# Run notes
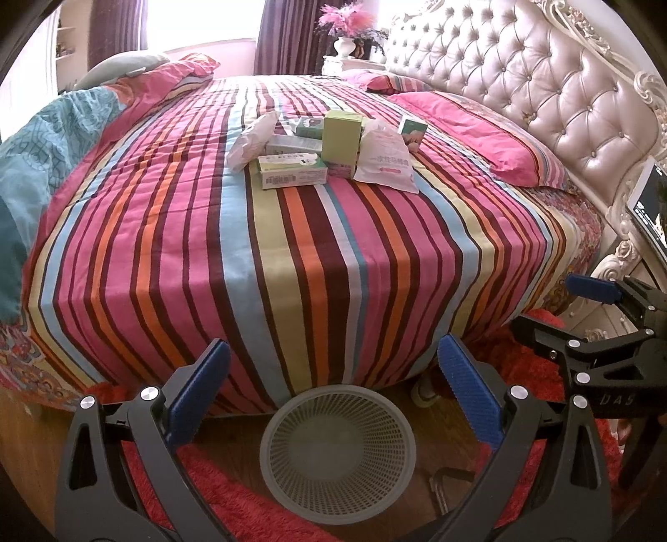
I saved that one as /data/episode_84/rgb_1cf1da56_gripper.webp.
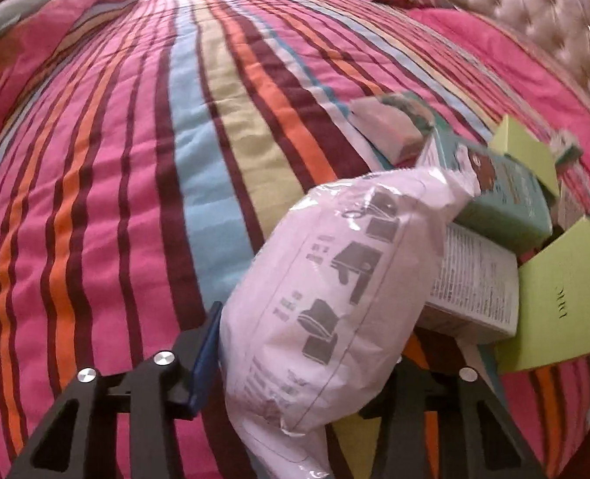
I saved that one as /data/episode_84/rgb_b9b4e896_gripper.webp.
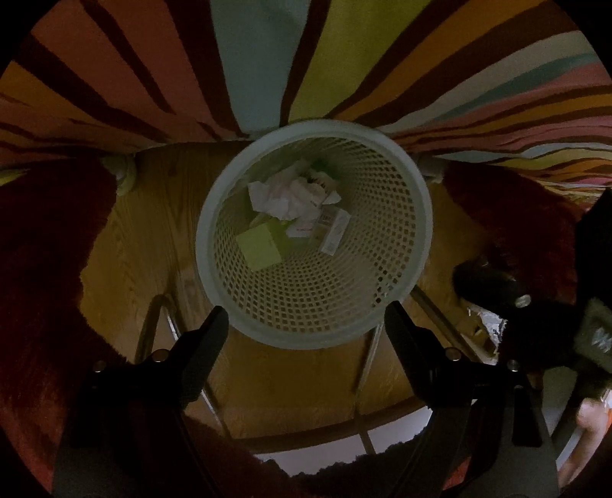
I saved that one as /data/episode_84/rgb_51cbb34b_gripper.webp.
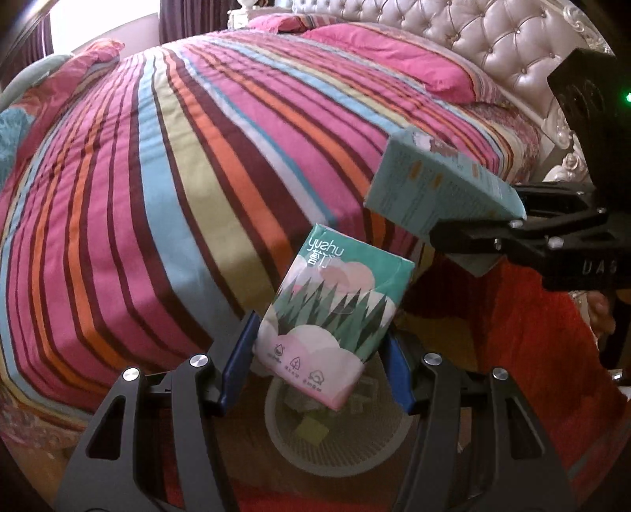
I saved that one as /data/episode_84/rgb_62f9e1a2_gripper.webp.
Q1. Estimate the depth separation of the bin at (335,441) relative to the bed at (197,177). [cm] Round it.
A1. 20 cm

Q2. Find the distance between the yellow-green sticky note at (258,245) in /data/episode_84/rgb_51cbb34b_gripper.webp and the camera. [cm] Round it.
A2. 30 cm

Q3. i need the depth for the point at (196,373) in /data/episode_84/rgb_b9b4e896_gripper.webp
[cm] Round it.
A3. 7 cm

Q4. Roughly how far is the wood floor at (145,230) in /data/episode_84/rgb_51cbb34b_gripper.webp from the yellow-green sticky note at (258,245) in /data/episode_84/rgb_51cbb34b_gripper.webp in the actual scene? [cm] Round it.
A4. 25 cm

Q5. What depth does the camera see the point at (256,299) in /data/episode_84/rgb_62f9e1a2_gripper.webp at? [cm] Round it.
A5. 18 cm

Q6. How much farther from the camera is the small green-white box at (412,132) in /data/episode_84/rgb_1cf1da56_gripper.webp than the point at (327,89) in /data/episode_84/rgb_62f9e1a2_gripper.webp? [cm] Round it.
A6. 10 cm

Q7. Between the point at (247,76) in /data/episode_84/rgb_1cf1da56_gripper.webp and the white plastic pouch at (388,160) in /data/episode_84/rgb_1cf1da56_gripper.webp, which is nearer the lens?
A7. the white plastic pouch at (388,160) in /data/episode_84/rgb_1cf1da56_gripper.webp

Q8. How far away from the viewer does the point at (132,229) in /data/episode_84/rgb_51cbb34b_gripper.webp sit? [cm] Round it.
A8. 36 cm

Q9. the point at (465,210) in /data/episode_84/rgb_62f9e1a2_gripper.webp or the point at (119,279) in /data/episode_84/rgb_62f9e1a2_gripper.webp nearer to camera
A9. the point at (465,210) in /data/episode_84/rgb_62f9e1a2_gripper.webp

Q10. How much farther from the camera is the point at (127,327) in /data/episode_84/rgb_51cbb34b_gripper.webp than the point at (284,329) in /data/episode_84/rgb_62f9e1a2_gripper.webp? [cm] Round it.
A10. 31 cm

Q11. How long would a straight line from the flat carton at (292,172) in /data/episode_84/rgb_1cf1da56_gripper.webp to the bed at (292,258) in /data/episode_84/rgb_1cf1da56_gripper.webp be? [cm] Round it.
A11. 12 cm

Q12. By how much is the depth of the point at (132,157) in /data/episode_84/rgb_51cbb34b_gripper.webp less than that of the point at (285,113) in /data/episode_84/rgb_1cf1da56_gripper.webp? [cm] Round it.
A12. 23 cm

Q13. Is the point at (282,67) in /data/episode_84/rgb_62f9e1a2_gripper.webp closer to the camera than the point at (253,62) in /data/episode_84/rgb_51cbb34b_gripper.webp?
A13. nope

